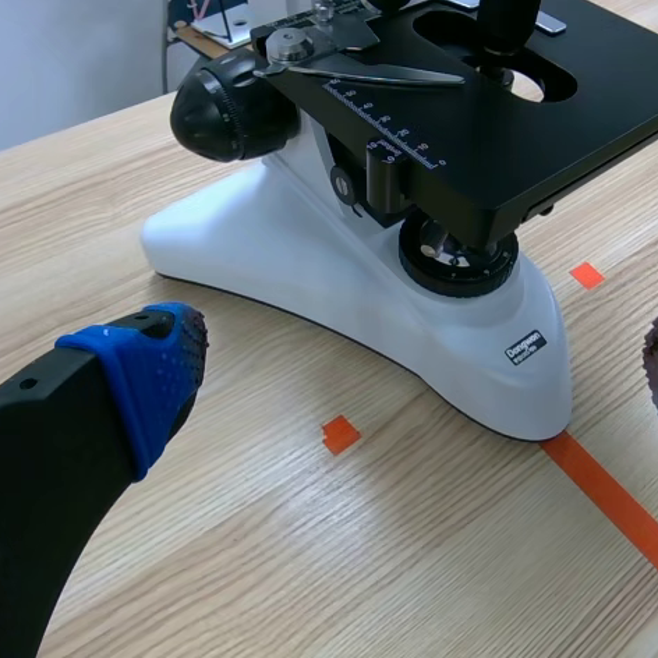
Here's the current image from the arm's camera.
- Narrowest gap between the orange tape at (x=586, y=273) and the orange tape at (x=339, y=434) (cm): 20
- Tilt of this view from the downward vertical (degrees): 36
